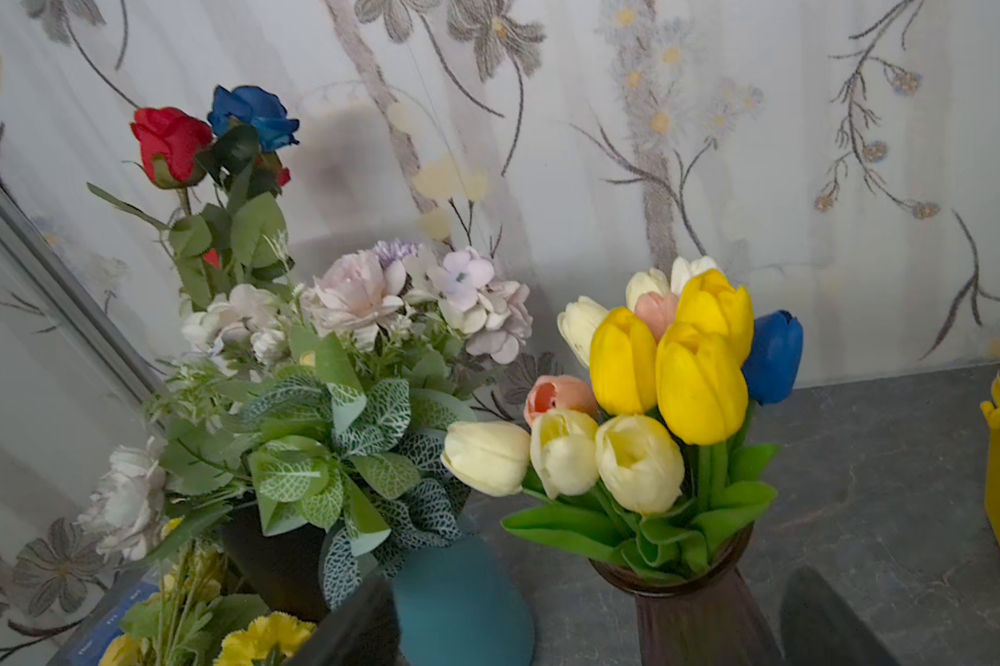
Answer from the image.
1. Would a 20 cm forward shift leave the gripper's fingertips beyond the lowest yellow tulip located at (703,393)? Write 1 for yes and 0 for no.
1
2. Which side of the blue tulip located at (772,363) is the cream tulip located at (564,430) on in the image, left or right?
left
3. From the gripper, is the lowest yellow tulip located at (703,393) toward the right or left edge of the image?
right
